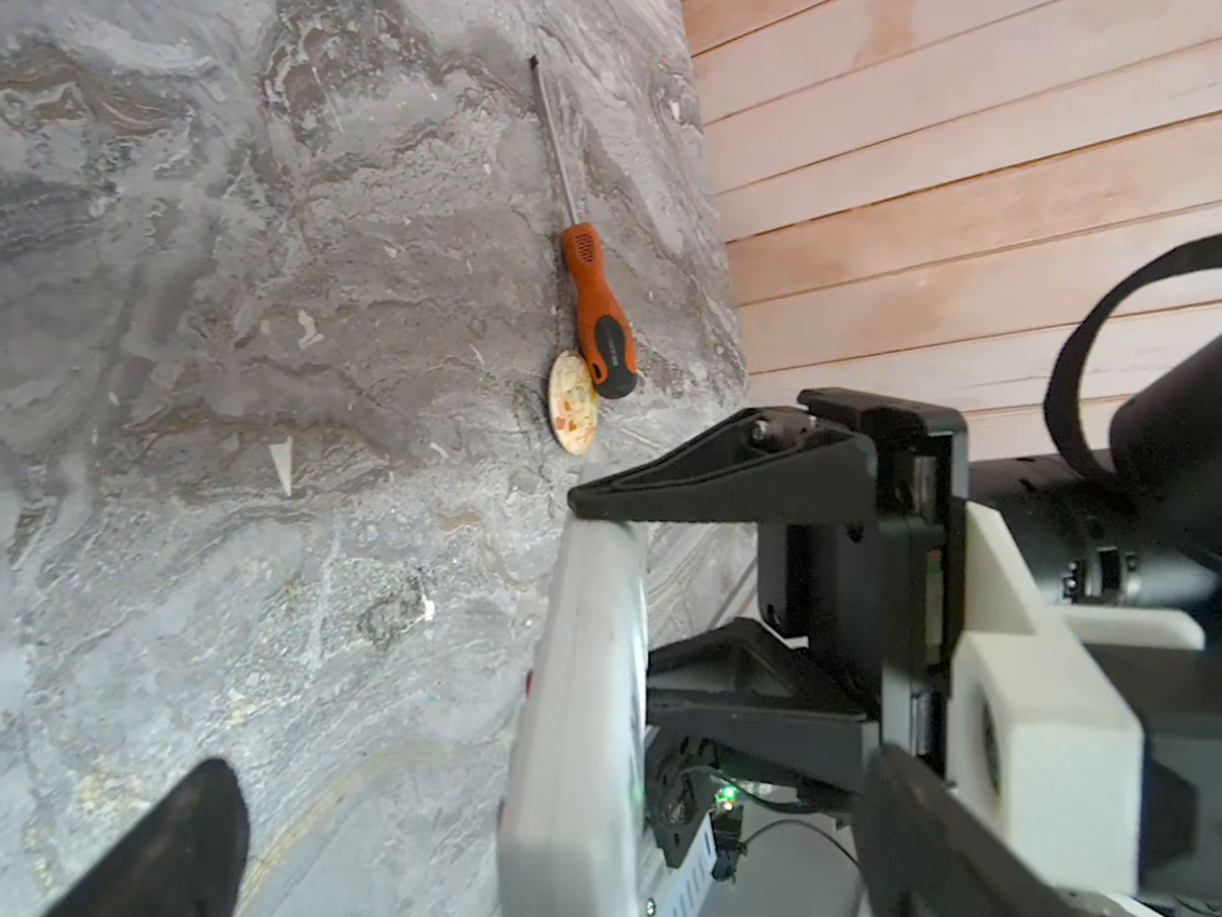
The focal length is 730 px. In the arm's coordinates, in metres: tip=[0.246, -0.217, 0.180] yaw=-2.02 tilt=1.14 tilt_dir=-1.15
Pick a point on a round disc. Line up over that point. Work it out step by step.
Round disc: at (572, 418)
Going straight down, the gripper lands at: (2, 716)
Gap right in the image ~ 0.256 m
Gap up in the image ~ 0.127 m
Image right, in the arm's axes = (cos(yaw), sin(yaw)) = (cos(-2.02), sin(-2.02)) = (-0.434, -0.901)
Image up, in the arm's axes = (-sin(yaw), cos(yaw)) = (0.901, -0.434)
Move = gap right * image right + gap up * image up = 0.256 * (-0.434, -0.901) + 0.127 * (0.901, -0.434) = (0.003, -0.286) m
New position = tip + move = (0.246, -0.217) + (0.003, -0.286) = (0.249, -0.503) m
Distance to move = sqrt(0.003**2 + (-0.286)**2) = 0.286 m
Already lined up (within 0.02 m)? 0.286 >= 0.02, so no
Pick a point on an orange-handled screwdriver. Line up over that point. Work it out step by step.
Orange-handled screwdriver: at (593, 304)
Going straight down, the gripper lands at: (2, 716)
Gap right in the image ~ 0.262 m
Gap up in the image ~ 0.192 m
Image right, in the arm's axes = (cos(yaw), sin(yaw)) = (cos(-2.02), sin(-2.02)) = (-0.434, -0.901)
Image up, in the arm's axes = (-sin(yaw), cos(yaw)) = (0.901, -0.434)
Move = gap right * image right + gap up * image up = 0.262 * (-0.434, -0.901) + 0.192 * (0.901, -0.434) = (0.059, -0.319) m
New position = tip + move = (0.246, -0.217) + (0.059, -0.319) = (0.305, -0.536) m
Distance to move = sqrt(0.059**2 + (-0.319)**2) = 0.324 m
Already lined up (within 0.02 m)? 0.324 >= 0.02, so no
